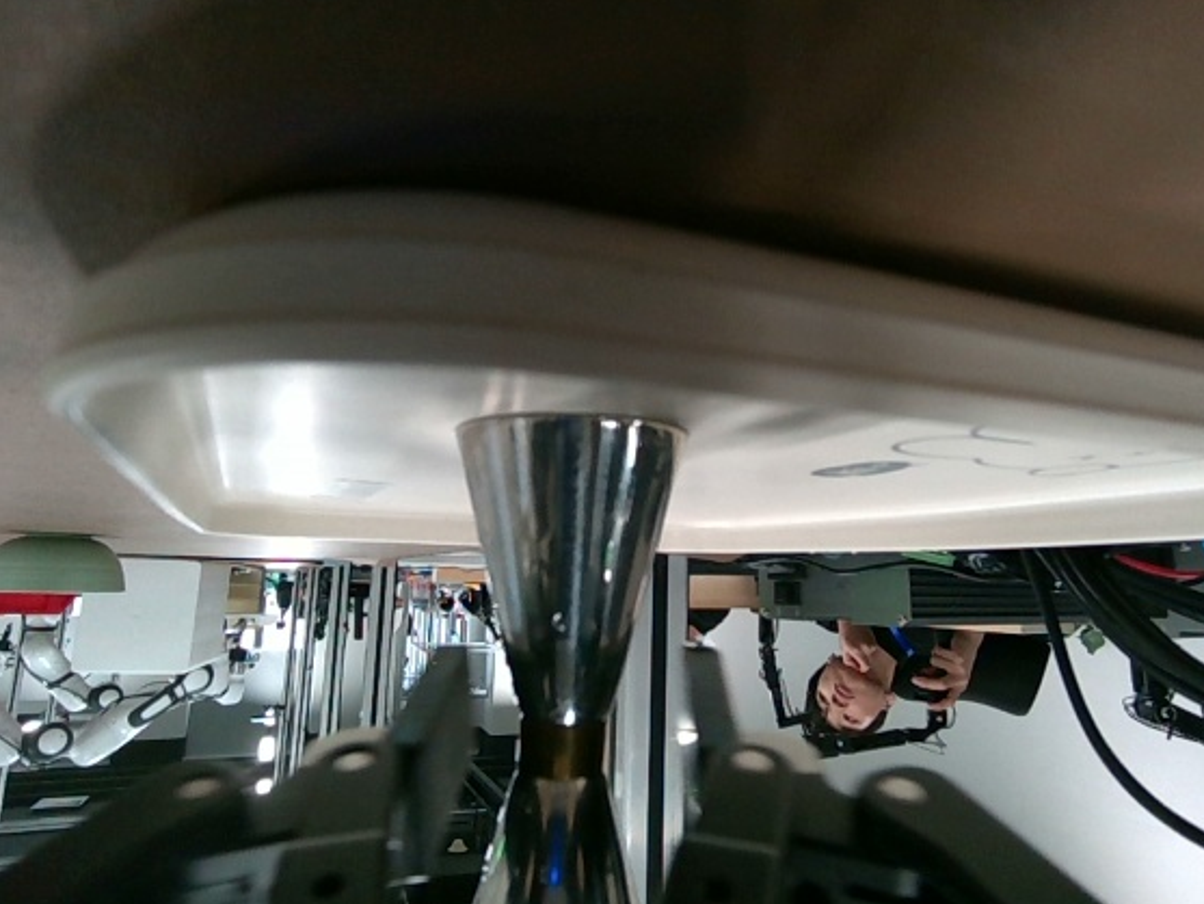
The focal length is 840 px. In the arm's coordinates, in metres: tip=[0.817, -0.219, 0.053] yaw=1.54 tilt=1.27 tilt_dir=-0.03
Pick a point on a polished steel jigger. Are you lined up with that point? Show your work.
Polished steel jigger: at (569, 554)
Spot straight below the gripper: (575, 484)
Offset right in the image ~ 0.002 m
Offset up in the image ~ 0.052 m, after correcting for the viewing angle (in raw pixels, the point is below the landing spot)
Image right, in the arm's axes = (cos(yaw), sin(yaw)) = (cos(1.54), sin(1.54)) = (0.031, 1.000)
Image up, in the arm's axes = (-sin(yaw), cos(yaw)) = (-1.000, 0.031)
Move = offset right * image right + offset up * image up = 0.002 * (0.031, 1.000) + 0.052 * (-1.000, 0.031) = (-0.052, 0.004) m
New position = tip + move = (0.817, -0.219) + (-0.052, 0.004) = (0.765, -0.215) m
Distance to move = sqrt((-0.052)**2 + 0.004**2) = 0.052 m
Lined up (within 0.02 m)? 0.052 >= 0.02, so no
